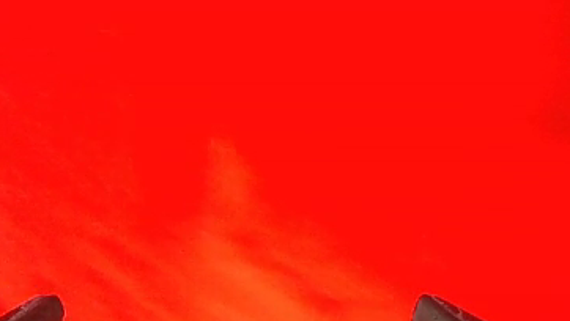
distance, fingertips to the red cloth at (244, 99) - 0.081 metres
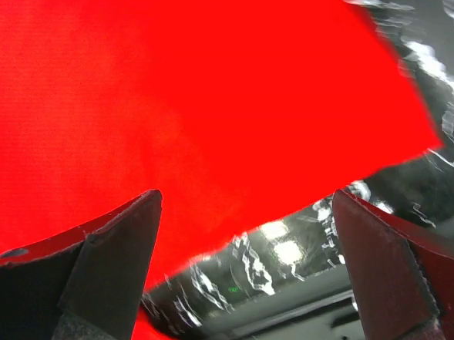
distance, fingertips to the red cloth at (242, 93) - 0.135 metres
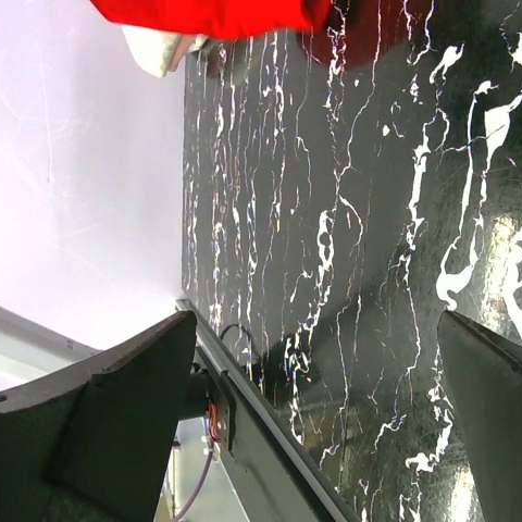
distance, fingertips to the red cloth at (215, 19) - 0.312 metres
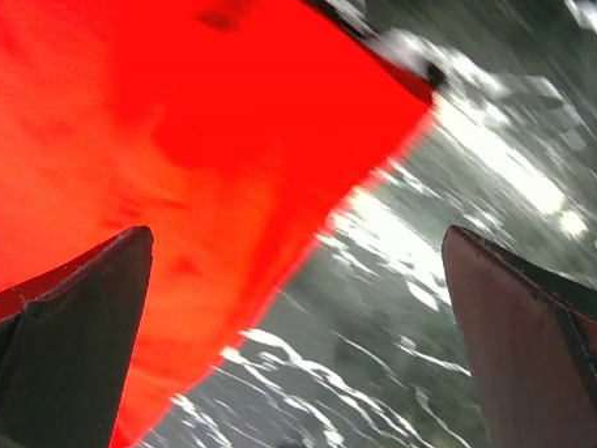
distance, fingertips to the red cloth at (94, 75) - 0.171 metres
